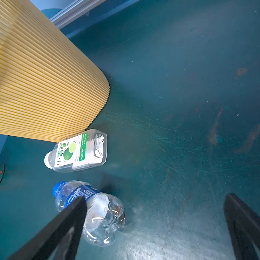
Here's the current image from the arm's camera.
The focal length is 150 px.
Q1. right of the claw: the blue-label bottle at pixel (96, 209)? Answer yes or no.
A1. no

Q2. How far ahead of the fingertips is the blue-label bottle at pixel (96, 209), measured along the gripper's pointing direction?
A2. 7.4 cm

